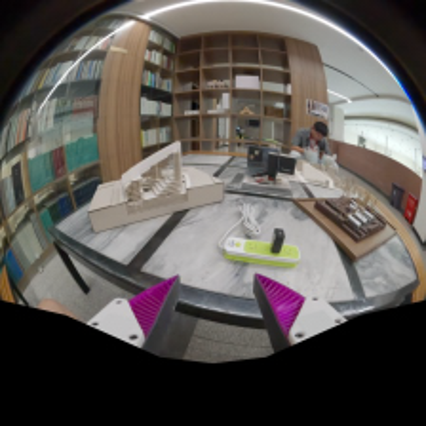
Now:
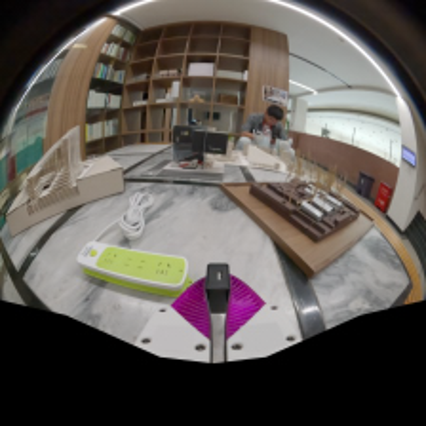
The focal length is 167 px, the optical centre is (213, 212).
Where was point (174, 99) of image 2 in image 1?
[225, 111]
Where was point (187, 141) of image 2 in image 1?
[259, 160]
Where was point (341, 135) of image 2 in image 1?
[375, 144]
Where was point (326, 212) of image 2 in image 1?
[363, 222]
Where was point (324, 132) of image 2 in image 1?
[360, 140]
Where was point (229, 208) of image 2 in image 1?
[304, 217]
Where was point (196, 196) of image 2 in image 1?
[280, 208]
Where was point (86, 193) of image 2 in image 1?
[193, 199]
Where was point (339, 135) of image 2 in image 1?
[374, 144]
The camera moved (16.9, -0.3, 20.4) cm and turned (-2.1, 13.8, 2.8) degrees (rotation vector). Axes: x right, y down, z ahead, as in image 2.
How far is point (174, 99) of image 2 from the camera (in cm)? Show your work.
Same point in image 1: (225, 111)
Lens distortion: too large to triangulate
Estimated depth ≈ 230.3 cm
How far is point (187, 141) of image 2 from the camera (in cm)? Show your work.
Same point in image 1: (259, 160)
Lens distortion: too large to triangulate
Estimated depth ≈ 81.4 cm
